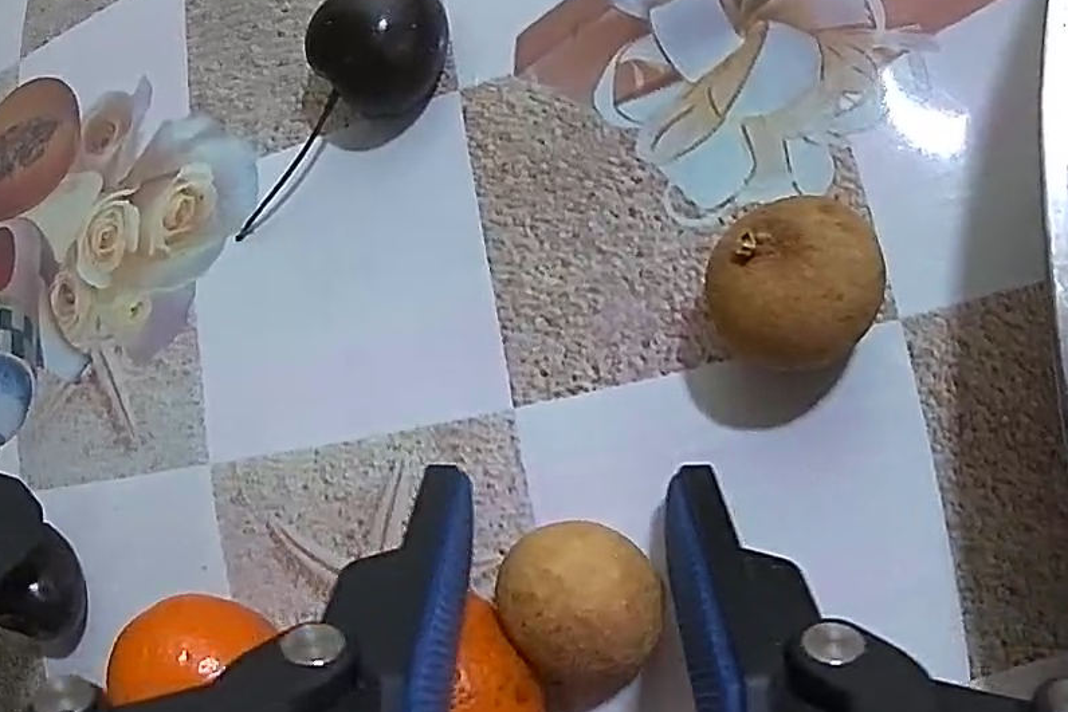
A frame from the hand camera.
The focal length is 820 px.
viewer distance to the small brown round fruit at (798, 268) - 11cm
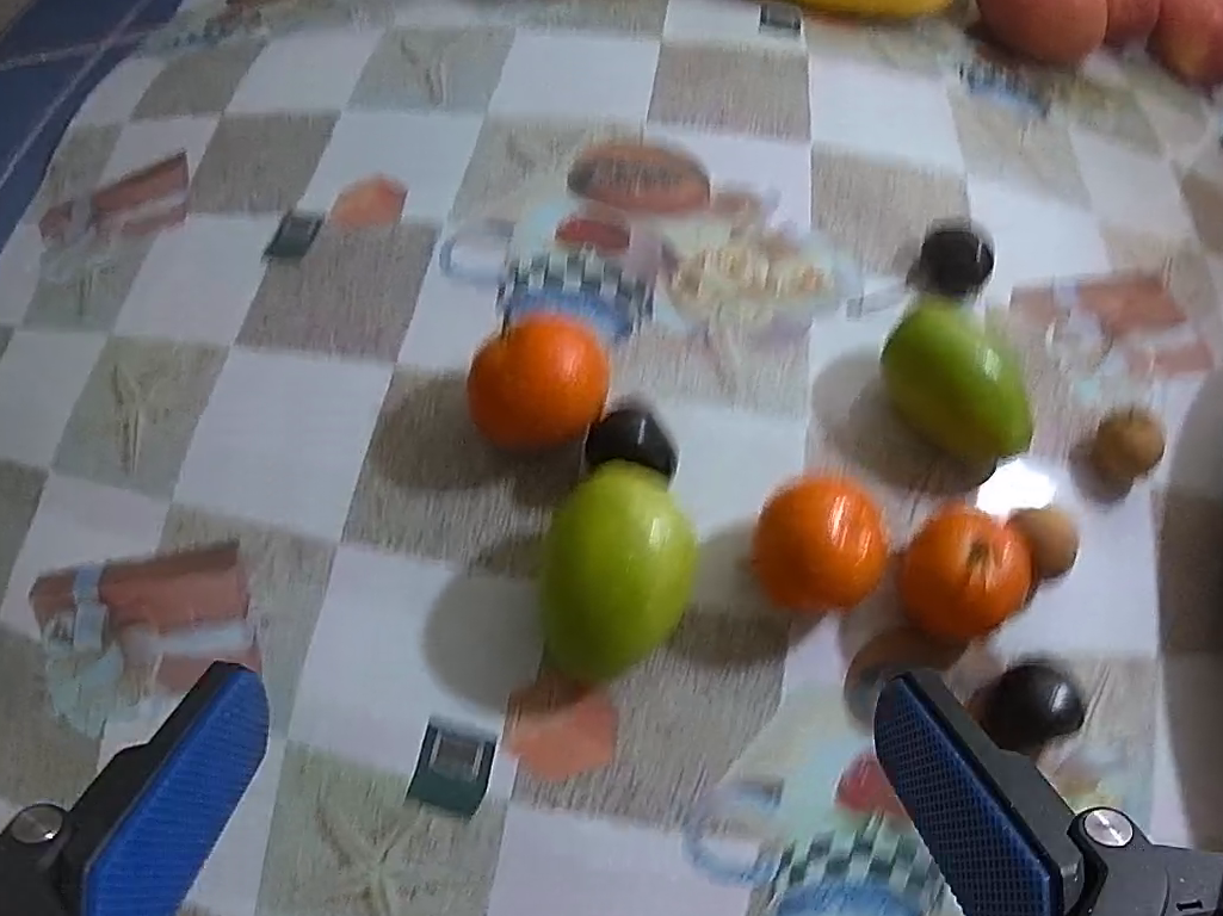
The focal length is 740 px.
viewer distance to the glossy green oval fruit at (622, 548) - 17cm
